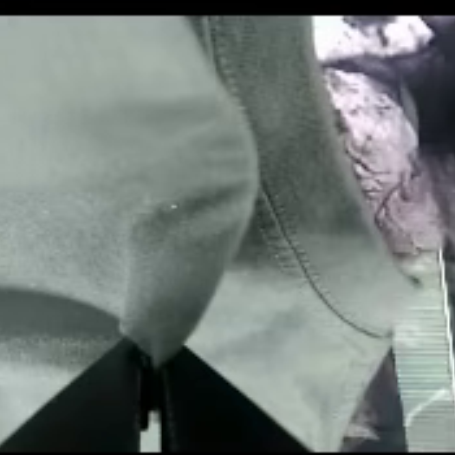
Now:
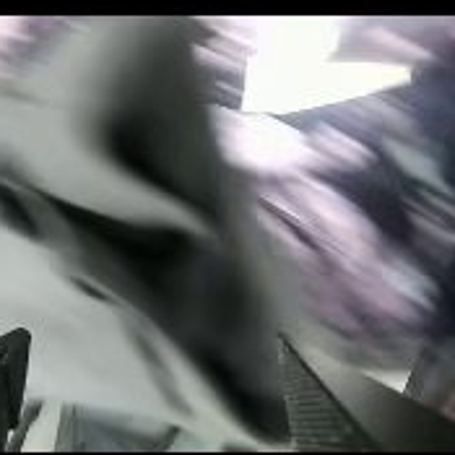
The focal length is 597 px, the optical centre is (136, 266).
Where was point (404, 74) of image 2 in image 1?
out of view
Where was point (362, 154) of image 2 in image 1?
out of view
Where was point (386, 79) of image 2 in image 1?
out of view
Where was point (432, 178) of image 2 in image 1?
out of view
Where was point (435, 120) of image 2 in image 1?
out of view
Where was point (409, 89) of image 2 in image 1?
out of view
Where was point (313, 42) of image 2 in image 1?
out of view
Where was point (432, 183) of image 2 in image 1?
out of view
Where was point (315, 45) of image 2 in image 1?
out of view
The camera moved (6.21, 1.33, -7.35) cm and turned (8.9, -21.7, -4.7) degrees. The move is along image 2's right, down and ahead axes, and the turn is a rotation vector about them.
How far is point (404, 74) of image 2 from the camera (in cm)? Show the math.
Match in image 1: out of view, so can't triangulate
Estimated depth ≈ 17.6 cm
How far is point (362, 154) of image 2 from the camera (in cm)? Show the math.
Match in image 1: out of view, so can't triangulate
Estimated depth ≈ 19.7 cm
